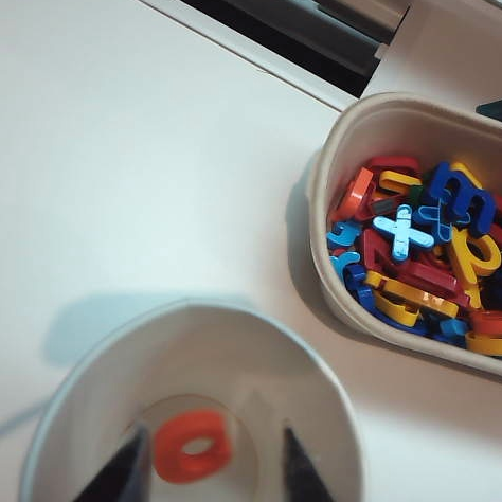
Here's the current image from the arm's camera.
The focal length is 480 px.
Input: Where is the tray at (322, 230) relative to the paper cup at (106, 359) in the image, left or right?
(A) right (B) left
Output: A
Input: Taking the tray at (322, 230) as the reference, is the paper cup at (106, 359) farther or closer from the camera's point of view?
(A) farther (B) closer
Output: B
Input: In this photo, which way must the paper cup at (106, 359) travel vertically to reach the tray at (322, 230): up or down?
(A) up (B) down
Output: A
